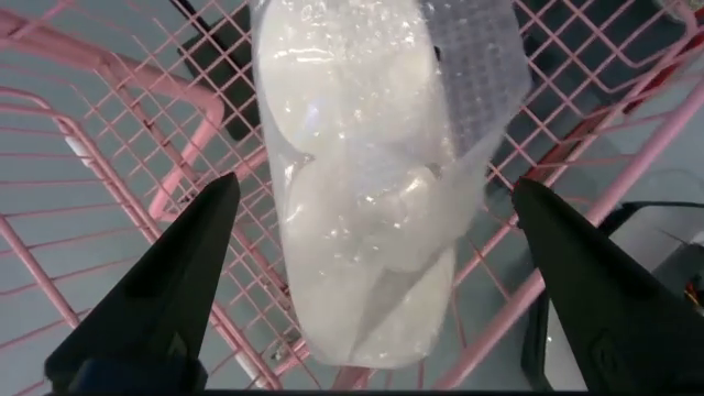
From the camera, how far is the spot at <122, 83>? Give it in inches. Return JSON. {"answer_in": 14.2}
